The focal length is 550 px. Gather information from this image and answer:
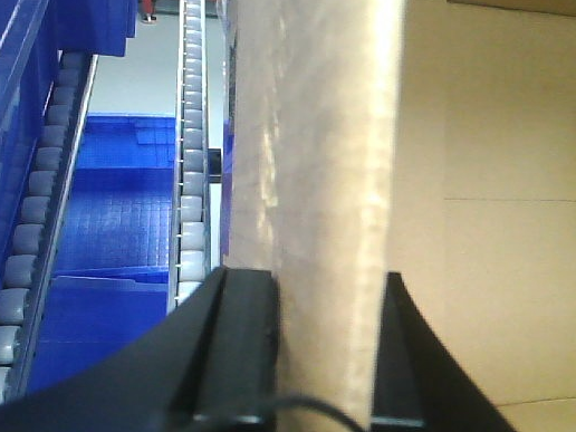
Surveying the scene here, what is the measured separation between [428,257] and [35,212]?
0.392 meters

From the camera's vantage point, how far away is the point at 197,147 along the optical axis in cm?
65.8

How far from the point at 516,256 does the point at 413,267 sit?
70 mm

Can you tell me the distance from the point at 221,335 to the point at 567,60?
35.3 cm

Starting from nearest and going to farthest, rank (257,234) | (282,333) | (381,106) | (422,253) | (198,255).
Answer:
1. (381,106)
2. (282,333)
3. (257,234)
4. (422,253)
5. (198,255)

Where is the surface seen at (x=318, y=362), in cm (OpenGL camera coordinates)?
(0.4, -2.1, -7.9)

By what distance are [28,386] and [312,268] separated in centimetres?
44.7

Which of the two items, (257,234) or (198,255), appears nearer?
(257,234)

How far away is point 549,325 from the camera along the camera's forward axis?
361 millimetres

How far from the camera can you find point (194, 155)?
2.123 ft

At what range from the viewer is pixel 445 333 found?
0.341 metres

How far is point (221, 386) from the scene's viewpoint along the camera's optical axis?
80mm

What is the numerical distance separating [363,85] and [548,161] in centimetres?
33.3

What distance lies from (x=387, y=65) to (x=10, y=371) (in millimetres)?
465

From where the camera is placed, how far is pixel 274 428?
82mm

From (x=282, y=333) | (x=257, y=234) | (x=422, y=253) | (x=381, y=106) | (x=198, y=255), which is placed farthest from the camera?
(x=198, y=255)

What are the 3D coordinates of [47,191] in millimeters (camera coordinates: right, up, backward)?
(-245, 26, -568)

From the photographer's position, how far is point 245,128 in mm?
183

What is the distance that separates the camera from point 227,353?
0.087 m

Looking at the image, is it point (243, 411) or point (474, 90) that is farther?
point (474, 90)

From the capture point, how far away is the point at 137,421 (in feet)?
0.203

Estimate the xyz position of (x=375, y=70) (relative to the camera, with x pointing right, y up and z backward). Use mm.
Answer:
(11, 19, -70)

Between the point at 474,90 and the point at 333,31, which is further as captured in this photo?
the point at 474,90
